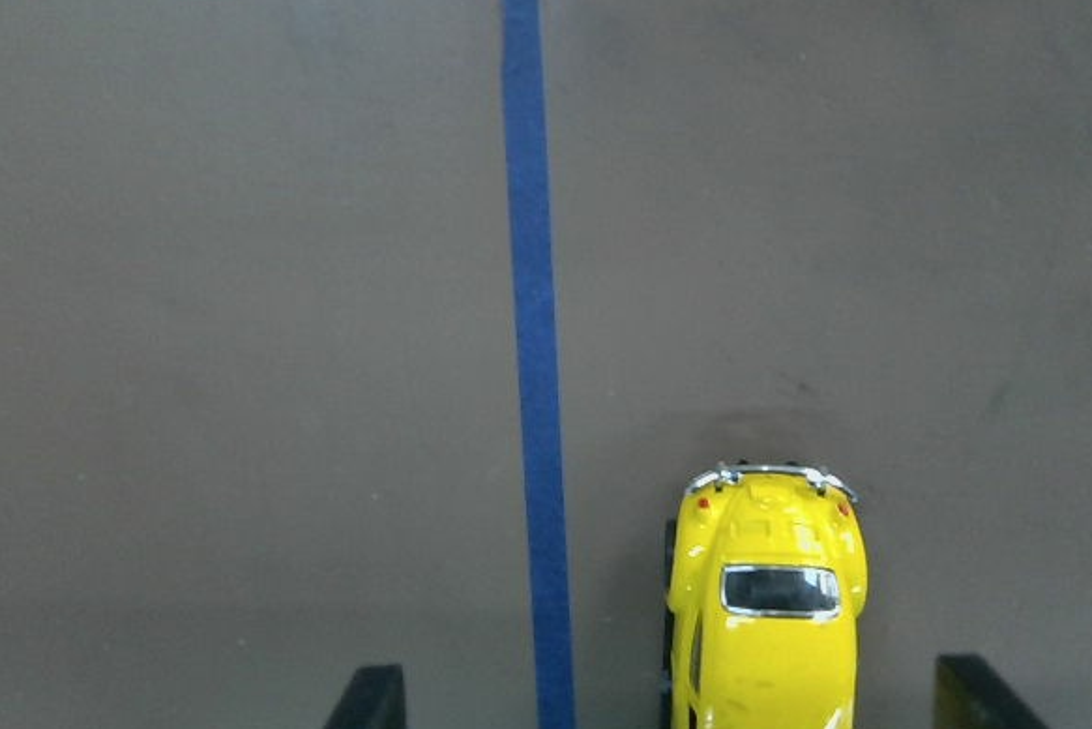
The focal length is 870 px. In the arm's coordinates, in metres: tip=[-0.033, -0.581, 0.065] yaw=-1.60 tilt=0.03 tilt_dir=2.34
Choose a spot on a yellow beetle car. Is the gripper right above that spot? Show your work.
Yellow beetle car: pixel (765, 538)
Spot straight below the gripper: (652, 560)
Offset right in the image ≈ 0.025 m
Offset up in the image ≈ 0.015 m
Image right, in the arm's axes = (cos(yaw), sin(yaw)) = (cos(-1.60), sin(-1.60)) = (-0.029, -1.000)
Image up, in the arm's axes = (-sin(yaw), cos(yaw)) = (1.000, -0.029)
Move = offset right × image right + offset up × image up = 0.025 × (-0.029, -1.000) + 0.015 × (1.000, -0.029) = (0.014, -0.025) m
New position = tip + move = (-0.033, -0.581) + (0.014, -0.025) = (-0.019, -0.606) m
Distance to move = √(0.014² + (-0.025)²) = 0.029 m
Lined up (within 0.02 m)? 0.029 ≥ 0.02, so no
